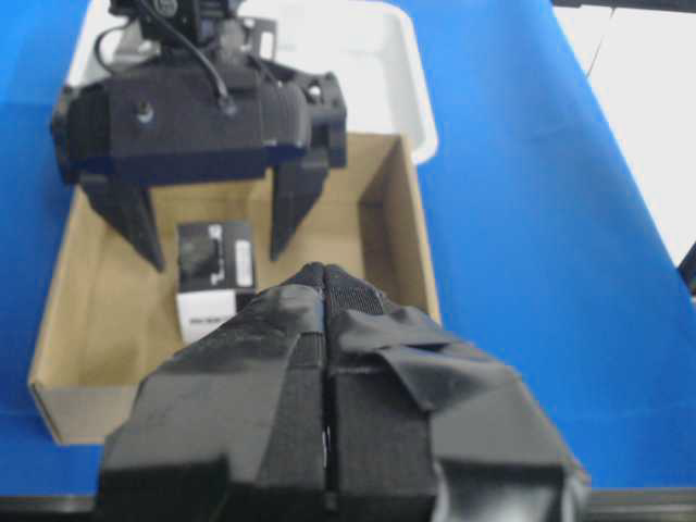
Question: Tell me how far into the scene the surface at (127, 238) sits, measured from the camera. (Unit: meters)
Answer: 0.363 m.

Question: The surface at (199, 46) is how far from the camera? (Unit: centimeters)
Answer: 31.9 cm.

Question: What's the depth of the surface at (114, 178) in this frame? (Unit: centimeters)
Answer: 31.5 cm.

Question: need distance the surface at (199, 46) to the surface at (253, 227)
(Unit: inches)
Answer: 7.4 in.

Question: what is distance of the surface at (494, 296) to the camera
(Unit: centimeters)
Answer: 48.3 cm.

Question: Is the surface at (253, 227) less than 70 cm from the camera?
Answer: Yes.

